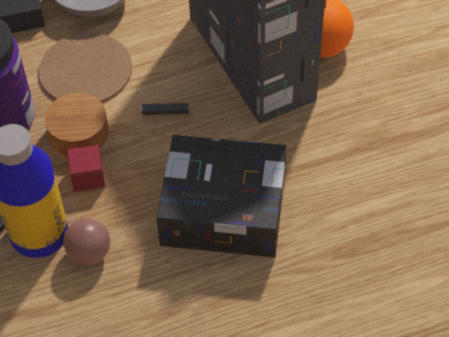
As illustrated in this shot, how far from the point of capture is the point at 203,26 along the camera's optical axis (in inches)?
40.64

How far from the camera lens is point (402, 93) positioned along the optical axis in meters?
1.007

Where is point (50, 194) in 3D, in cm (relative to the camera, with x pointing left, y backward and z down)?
(14.1, -85.3, 2.1)

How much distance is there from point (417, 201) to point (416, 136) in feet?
0.238

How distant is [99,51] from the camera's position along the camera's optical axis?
3.408ft

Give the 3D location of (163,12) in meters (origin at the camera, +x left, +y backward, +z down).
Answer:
(0.062, -1.073, -0.159)

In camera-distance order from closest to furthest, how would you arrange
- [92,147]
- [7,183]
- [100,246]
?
1. [7,183]
2. [100,246]
3. [92,147]

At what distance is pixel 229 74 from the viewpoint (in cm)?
101.3

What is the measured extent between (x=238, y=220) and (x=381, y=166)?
0.535ft

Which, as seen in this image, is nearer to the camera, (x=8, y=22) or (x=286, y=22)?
(x=286, y=22)

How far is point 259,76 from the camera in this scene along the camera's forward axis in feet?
3.062

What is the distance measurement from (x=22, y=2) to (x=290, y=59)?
292 mm

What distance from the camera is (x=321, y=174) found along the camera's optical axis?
3.130 ft

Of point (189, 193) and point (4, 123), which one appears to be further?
point (4, 123)

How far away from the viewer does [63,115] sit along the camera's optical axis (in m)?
0.967

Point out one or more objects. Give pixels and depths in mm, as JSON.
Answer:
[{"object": "battery", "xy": [165, 109], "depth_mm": 989}, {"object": "cylinder", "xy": [76, 122], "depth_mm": 962}]

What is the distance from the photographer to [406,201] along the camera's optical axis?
936 mm

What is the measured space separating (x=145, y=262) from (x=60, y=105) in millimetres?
176
